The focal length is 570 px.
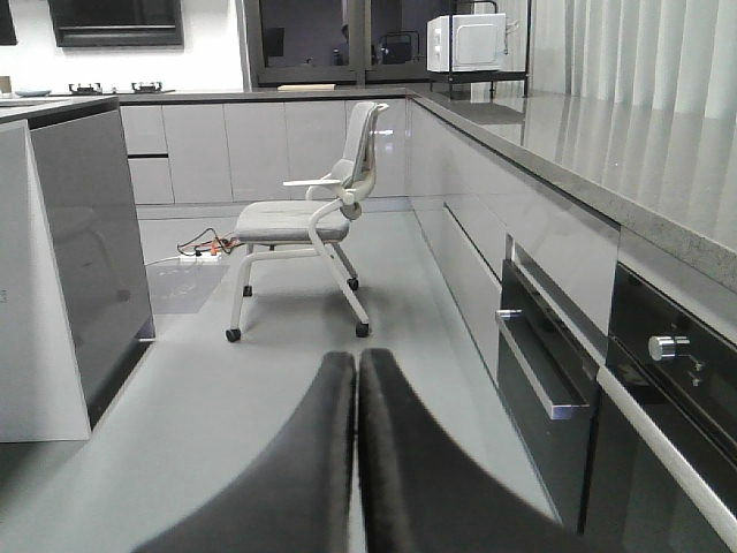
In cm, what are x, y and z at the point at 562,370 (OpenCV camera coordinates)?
(40.2, 23.4, 111.2)

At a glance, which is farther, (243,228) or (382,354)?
(243,228)

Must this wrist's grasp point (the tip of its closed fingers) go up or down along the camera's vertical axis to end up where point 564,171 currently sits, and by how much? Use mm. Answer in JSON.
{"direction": "up", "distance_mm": 166}

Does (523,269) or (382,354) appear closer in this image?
(382,354)

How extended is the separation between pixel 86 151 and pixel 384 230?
205.4 cm

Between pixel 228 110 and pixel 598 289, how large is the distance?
10.881 feet

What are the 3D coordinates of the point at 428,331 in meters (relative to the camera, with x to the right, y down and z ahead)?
(0.288, 0.317, 2.221)

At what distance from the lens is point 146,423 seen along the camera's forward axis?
169.3 cm

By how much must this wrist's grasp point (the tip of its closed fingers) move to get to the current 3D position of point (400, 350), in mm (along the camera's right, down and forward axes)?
(165, 340, 1964)

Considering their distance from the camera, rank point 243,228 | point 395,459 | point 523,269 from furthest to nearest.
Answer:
point 243,228
point 523,269
point 395,459

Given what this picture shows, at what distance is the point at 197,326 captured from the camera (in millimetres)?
2327

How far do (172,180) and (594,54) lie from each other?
2.801m

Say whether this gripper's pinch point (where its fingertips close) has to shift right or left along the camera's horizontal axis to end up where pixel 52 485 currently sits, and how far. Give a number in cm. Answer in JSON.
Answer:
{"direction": "left", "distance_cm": 76.5}

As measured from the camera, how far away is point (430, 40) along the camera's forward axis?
2.854 metres

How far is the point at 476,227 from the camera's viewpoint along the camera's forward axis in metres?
1.821

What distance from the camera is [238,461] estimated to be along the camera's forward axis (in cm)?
151.8

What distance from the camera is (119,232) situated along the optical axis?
1.950 metres

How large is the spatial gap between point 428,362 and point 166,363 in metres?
0.930

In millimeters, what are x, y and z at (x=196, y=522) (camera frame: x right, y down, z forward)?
(-17, 29, 61)

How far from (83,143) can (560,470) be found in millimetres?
1535

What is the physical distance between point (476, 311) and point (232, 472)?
3.112 feet

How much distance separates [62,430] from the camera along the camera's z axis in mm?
1639

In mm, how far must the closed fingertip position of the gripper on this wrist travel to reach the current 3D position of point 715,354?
644

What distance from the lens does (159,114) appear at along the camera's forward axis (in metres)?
3.835

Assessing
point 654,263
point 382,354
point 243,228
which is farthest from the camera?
point 243,228

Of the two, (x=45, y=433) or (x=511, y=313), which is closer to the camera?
(x=511, y=313)

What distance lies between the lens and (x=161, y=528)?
1305 mm
